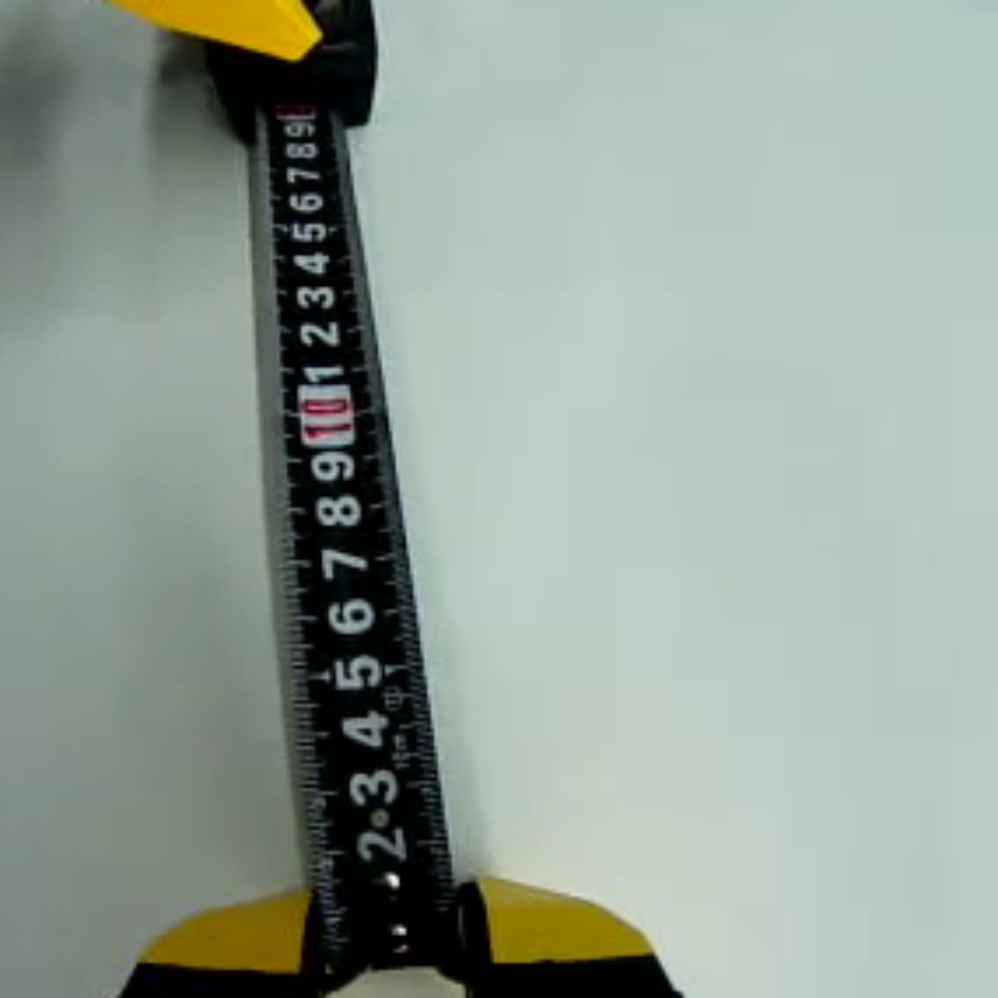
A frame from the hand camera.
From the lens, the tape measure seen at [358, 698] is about 12.2 cm away.
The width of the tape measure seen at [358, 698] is 2.2 cm.
